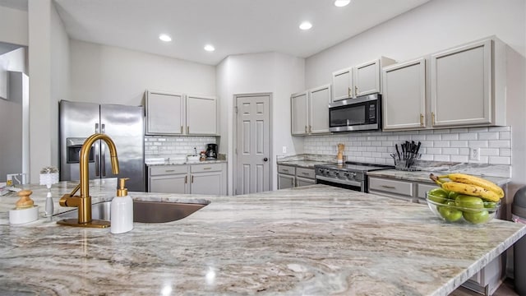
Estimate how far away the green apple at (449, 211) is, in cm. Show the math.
Endpoints: (438, 212), (462, 212)
Physical span ≈ 9.0 cm
Span in pixels = 462 - 438 = 24 px
Focal length ≈ 240 px
Distance = focal length * physical span / span in pixels = 240 * 9.0 / 24 = 90.0 cm
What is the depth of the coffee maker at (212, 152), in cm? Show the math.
Endpoints: (211, 143), (211, 160)
Physical span ≈ 32.9 cm
Span in pixels = 160 - 143 = 17 px
Distance = focal length * physical span / span in pixels = 240 * 32.9 / 17 = 464.5 cm
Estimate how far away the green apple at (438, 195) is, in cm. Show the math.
Endpoints: (427, 192), (448, 198)
Physical span ≈ 8.9 cm
Span in pixels = sqrt((448 - 427)^2 + (198 - 192)^2) = 22 px
Distance = focal length * physical span / span in pixels = 240 * 8.9 / 22 = 97.1 cm
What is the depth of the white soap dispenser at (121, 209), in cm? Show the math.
Endpoints: (121, 178), (121, 233)
Physical span ≈ 19.2 cm
Span in pixels = 233 - 178 = 55 px
Distance = focal length * physical span / span in pixels = 240 * 19.2 / 55 = 83.8 cm
